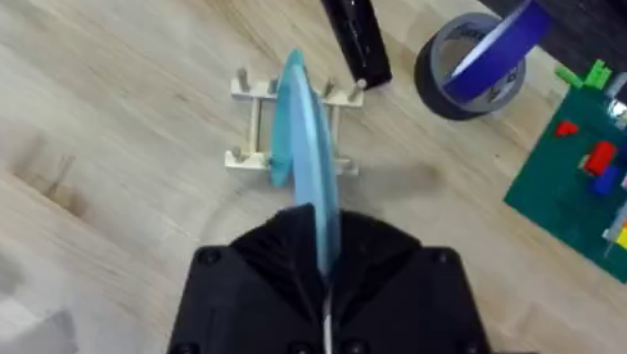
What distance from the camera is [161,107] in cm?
44.7

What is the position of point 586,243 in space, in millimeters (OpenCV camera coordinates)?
(282, 69, 480)

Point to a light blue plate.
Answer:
(306, 152)

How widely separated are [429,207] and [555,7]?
1.259 metres

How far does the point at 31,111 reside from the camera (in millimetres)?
435

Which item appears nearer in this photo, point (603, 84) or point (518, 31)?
point (518, 31)

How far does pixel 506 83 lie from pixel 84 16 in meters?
0.401

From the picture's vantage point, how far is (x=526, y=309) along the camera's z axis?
18.59 inches

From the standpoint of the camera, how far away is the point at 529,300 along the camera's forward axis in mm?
473

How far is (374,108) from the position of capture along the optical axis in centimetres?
46.8

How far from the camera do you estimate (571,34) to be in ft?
4.646

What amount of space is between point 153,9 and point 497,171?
1.227ft

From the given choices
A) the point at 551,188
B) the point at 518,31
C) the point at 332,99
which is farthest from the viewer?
the point at 551,188

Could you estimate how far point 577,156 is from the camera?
482 millimetres

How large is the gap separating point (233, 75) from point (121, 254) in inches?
7.79

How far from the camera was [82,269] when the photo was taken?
432 mm

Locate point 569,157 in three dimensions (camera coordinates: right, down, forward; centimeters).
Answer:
(26.5, -2.0, 48.1)

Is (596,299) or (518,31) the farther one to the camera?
(596,299)
